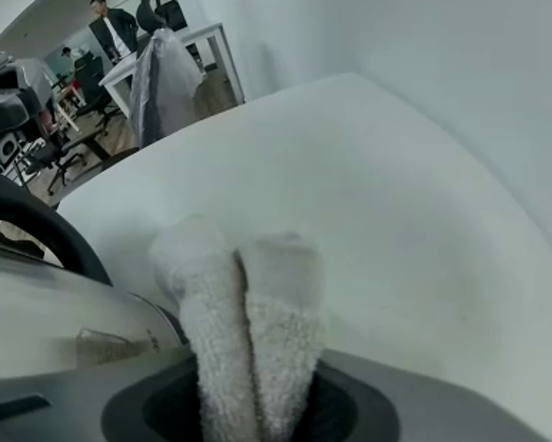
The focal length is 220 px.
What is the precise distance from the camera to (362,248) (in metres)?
0.17

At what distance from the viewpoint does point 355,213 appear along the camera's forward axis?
7.21 inches

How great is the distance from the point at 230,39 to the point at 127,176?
61.53 inches

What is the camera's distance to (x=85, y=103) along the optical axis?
2.66 m

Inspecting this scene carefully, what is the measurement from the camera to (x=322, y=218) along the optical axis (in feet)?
0.61

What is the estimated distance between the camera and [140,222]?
22.0cm

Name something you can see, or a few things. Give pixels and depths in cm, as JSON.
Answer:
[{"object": "folded cloth", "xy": [248, 326], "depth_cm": 6.8}]

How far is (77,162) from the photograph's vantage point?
2187 millimetres

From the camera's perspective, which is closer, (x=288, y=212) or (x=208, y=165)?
(x=288, y=212)

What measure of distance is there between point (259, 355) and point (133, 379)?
0.138 ft

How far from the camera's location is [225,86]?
7.102 feet

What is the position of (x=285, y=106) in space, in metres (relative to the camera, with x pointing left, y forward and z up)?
(-0.016, 0.300, 0.168)

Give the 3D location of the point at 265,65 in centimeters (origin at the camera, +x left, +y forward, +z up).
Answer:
(3.5, 84.2, 68.8)

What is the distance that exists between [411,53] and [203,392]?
368 mm

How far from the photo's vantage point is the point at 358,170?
0.683 ft

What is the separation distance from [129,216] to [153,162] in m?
0.10

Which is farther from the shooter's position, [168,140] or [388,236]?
[168,140]

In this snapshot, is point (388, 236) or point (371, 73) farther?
point (371, 73)
